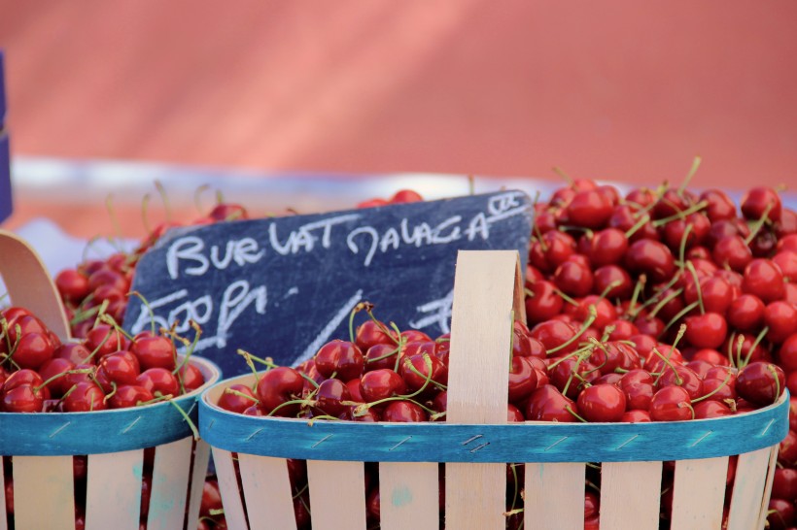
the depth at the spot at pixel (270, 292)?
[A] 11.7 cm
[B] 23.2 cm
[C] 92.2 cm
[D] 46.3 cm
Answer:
C
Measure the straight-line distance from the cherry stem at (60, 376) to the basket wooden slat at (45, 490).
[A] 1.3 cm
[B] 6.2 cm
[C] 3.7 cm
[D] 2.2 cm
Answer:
B
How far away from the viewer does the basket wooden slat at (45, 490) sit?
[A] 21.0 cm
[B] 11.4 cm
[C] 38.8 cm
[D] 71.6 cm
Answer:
D
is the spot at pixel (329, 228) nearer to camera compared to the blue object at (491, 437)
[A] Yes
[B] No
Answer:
B
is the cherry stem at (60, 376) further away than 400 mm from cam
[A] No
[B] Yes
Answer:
B
